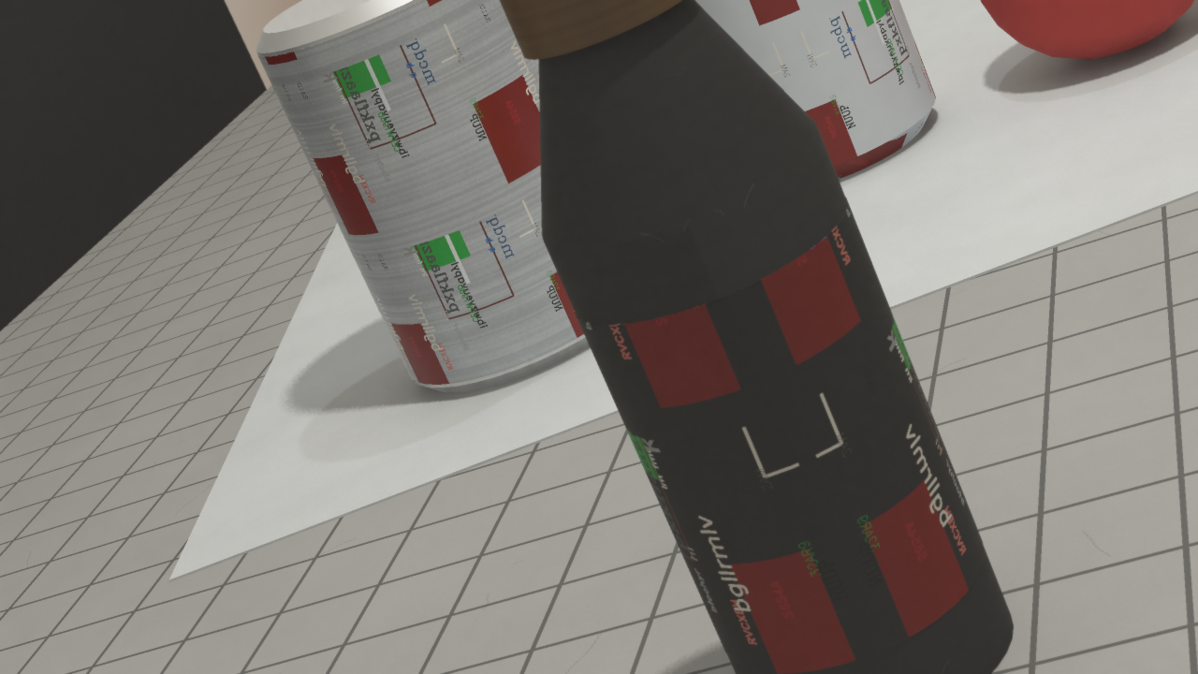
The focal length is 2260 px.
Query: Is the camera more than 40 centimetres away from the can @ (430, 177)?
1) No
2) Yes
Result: 2) Yes
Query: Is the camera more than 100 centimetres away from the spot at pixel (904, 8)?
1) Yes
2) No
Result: 2) No
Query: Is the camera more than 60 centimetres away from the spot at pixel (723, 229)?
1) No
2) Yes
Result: 1) No
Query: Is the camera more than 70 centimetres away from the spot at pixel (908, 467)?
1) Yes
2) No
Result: 2) No
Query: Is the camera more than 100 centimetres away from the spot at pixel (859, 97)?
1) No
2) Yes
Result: 1) No
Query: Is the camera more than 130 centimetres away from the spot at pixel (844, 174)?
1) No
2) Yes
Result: 1) No
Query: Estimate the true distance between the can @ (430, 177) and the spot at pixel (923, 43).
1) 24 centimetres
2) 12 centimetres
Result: 1) 24 centimetres
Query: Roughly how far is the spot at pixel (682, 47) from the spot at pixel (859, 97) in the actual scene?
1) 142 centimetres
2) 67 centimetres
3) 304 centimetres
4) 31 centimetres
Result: 4) 31 centimetres
